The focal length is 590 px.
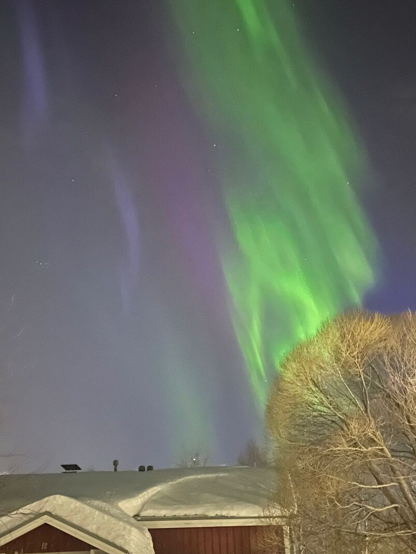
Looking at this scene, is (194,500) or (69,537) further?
(194,500)

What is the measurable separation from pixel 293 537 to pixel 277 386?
547 cm

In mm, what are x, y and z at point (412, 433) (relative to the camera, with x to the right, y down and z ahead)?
(6025, 4663, 17516)

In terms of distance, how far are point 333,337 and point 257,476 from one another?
683 centimetres

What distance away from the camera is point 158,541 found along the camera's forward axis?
18.6m

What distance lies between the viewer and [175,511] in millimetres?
19009

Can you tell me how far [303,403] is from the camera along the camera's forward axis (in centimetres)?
2064

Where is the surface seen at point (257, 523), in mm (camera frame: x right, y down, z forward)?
(1596, 7917, 18571)

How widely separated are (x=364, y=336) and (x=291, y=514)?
6.26 meters

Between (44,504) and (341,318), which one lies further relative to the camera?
(341,318)

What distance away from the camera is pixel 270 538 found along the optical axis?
18.4m

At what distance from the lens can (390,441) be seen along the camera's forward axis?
18647mm

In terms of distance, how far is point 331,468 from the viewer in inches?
737

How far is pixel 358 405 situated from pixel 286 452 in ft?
11.8

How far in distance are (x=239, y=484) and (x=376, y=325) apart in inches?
312

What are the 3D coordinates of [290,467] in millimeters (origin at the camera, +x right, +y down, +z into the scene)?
(2862, 6670, 20349)

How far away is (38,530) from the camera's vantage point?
1683 centimetres

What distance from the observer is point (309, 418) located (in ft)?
67.9

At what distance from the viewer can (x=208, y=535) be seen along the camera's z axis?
18668mm

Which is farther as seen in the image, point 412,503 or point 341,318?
point 341,318

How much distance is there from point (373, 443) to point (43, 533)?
10.3m
